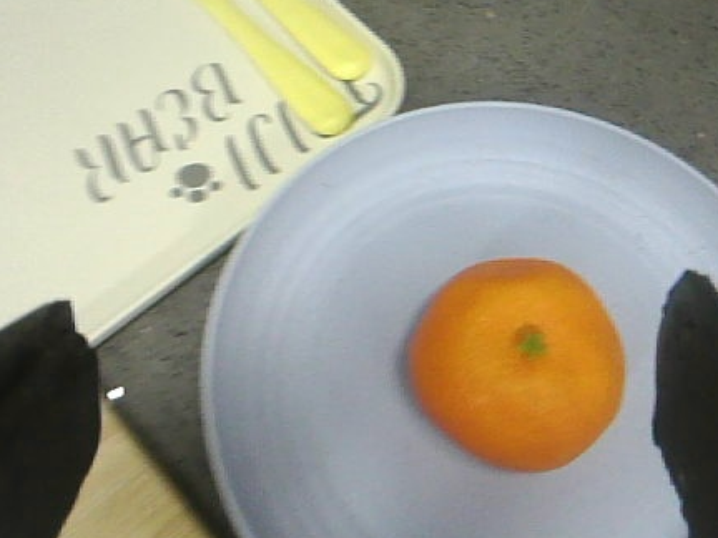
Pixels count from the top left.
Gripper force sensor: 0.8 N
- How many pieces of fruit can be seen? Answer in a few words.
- Just one
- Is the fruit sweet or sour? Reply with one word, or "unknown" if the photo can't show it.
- Unknown
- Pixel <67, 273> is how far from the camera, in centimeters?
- 33.8 cm
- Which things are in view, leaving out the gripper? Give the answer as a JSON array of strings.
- ["orange citrus fruit", "pale blue-grey plate", "cream board or tray with lettering", "two yellow handles", "dark grey speckled surface", "light wooden surface"]
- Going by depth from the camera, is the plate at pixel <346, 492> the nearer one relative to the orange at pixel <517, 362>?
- nope
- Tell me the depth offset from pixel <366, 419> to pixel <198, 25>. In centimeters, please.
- 7.7 cm
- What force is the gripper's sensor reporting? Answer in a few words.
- 0.8 N
